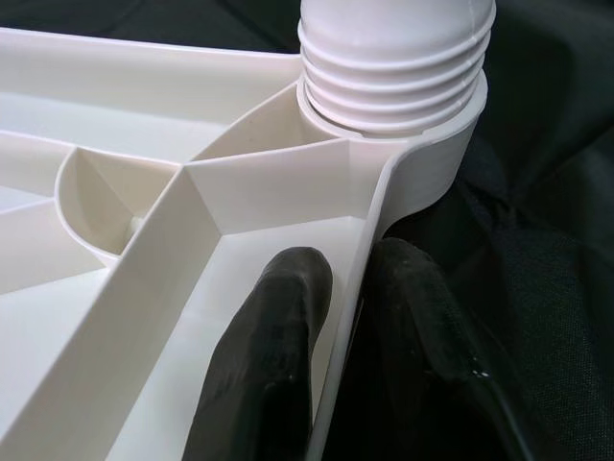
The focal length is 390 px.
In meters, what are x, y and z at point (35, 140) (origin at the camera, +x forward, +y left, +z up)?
(0.150, 0.106, 0.034)

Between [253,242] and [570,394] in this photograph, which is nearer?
[570,394]

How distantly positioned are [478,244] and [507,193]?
0.024m

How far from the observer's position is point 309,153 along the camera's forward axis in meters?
0.119

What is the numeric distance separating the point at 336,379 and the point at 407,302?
0.75 inches

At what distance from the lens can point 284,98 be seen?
5.72 inches

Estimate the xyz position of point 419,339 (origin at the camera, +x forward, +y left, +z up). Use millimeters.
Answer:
(61, -17, -17)

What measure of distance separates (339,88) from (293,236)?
0.054m

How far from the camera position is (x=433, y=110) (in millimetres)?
106

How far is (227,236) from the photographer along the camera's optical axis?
15.0 cm

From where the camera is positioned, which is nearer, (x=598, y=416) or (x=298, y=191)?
(x=598, y=416)

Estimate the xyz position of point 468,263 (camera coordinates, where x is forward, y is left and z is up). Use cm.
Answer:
(12.2, -5.0, -1.1)

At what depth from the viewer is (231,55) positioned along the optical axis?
0.165 metres

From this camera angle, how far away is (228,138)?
0.141 metres

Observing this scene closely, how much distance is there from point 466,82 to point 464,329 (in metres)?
0.072

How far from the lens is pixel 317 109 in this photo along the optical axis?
0.123 m

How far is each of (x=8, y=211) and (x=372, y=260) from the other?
121 millimetres

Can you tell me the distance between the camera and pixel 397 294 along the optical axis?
0.072 m

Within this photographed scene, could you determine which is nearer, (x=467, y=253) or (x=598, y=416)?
(x=598, y=416)

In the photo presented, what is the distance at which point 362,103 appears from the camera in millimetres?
109

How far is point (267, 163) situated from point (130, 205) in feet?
0.222
